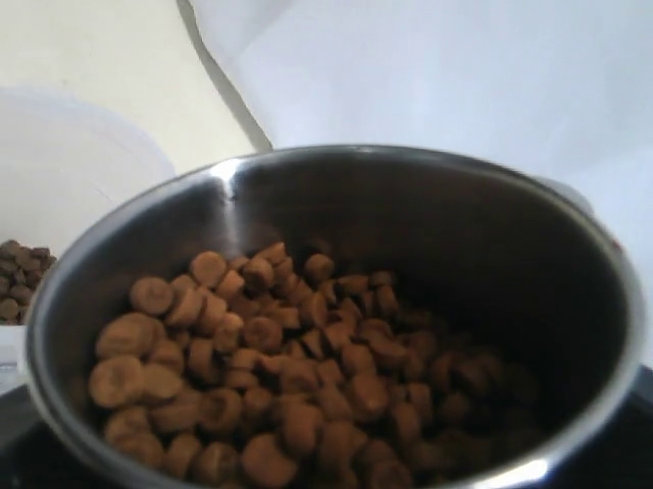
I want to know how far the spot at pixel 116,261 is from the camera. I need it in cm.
9.6 cm

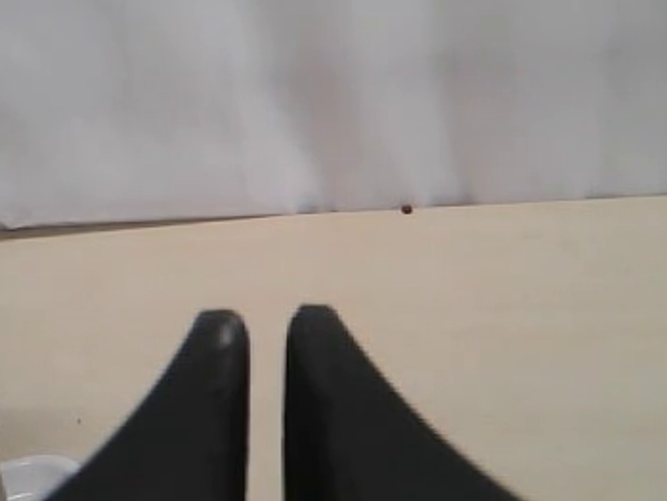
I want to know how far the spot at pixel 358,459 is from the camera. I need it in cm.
8.2 cm

